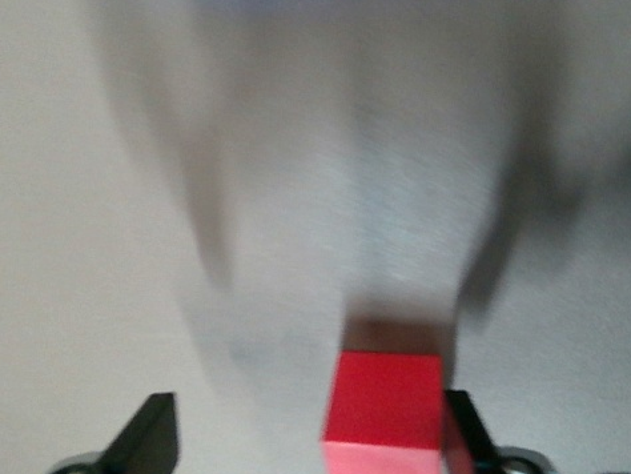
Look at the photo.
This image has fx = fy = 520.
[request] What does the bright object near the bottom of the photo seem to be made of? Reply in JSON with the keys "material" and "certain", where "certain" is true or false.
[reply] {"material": "plastic or painted wood", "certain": false}
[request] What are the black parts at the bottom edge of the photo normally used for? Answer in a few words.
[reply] Gripping and holding objects
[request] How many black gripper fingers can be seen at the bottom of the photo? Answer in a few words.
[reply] Two gripper fingers
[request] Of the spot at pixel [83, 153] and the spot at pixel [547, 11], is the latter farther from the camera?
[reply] no
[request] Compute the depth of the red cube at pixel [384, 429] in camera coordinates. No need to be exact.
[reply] 6 inches
